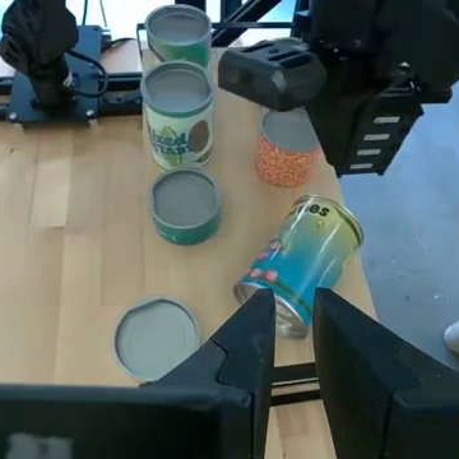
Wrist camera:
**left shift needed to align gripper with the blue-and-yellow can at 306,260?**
no

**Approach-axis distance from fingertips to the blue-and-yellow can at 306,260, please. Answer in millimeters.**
193

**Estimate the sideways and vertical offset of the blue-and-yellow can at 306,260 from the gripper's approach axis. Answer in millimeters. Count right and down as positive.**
(31, 72)

